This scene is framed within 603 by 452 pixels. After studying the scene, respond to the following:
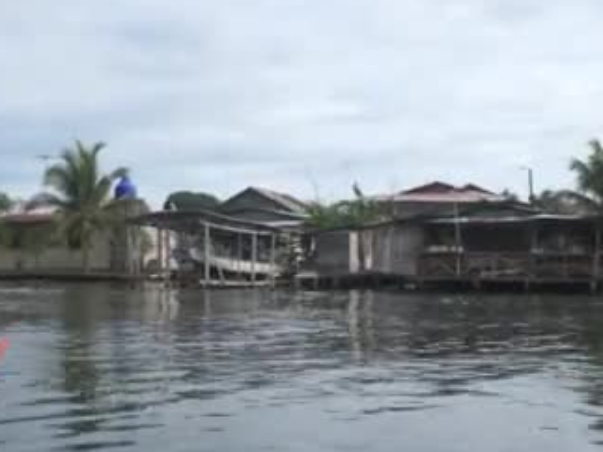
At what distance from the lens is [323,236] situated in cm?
4256

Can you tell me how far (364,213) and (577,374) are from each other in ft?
103

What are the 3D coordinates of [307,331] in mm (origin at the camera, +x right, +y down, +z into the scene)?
(92, 1788, 18527)

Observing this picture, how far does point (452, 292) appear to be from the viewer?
36.5 m

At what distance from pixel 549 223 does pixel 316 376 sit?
25.5 m

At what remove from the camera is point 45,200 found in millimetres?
44685

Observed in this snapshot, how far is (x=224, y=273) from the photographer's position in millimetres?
42334

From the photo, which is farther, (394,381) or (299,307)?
(299,307)

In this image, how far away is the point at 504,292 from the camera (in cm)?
3600

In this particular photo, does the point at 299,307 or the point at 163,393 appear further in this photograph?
the point at 299,307

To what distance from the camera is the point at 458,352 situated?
1499 cm

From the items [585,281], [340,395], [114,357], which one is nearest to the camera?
[340,395]

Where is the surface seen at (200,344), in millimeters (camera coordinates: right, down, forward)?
(-1462, 1721, 15771)

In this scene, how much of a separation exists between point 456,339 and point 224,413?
28.4 ft

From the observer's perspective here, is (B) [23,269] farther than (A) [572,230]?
Yes

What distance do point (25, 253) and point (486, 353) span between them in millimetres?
36848

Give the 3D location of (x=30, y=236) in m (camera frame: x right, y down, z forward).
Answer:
(-12.00, 0.45, 47.85)

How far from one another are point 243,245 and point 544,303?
1893 cm

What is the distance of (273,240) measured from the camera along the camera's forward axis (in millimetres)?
45832

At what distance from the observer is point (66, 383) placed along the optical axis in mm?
10920

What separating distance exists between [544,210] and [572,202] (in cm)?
228

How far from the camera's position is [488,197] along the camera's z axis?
48240mm

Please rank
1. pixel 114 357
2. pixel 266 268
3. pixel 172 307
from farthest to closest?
pixel 266 268 > pixel 172 307 > pixel 114 357
